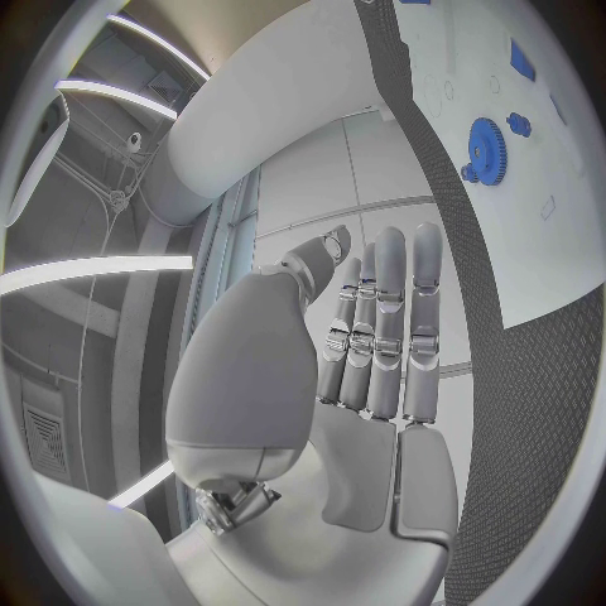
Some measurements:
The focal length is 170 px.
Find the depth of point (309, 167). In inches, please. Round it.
51 in

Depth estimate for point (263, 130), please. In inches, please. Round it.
40 in

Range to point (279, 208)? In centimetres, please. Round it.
133 cm

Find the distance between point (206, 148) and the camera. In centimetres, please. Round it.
102 cm

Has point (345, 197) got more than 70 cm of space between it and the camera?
yes

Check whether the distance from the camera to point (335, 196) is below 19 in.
no

